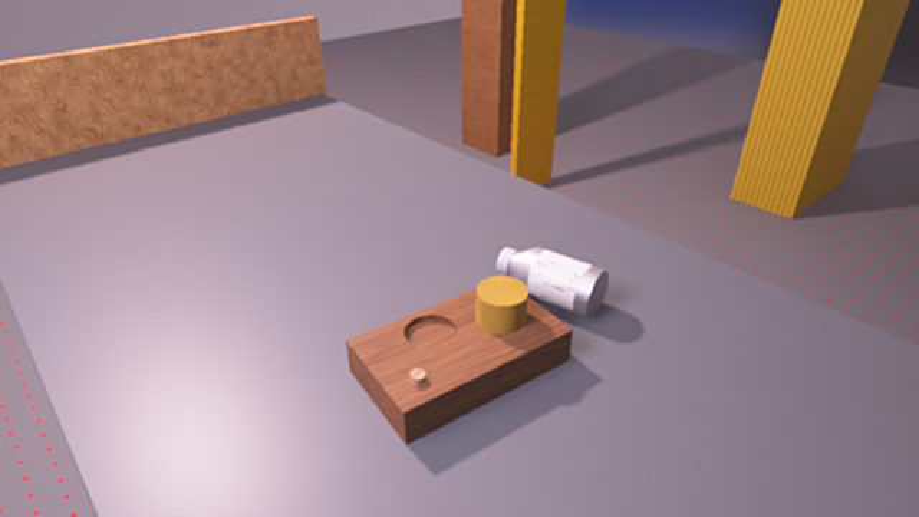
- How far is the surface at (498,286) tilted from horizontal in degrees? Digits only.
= 0
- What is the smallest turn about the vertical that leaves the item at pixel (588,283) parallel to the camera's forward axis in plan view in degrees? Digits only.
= 54
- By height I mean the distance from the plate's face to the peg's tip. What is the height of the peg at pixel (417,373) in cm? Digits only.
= 0.7
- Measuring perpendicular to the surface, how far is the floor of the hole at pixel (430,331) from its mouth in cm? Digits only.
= 0.8
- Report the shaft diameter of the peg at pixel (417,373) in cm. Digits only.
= 1.3
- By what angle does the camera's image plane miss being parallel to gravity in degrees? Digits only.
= 32
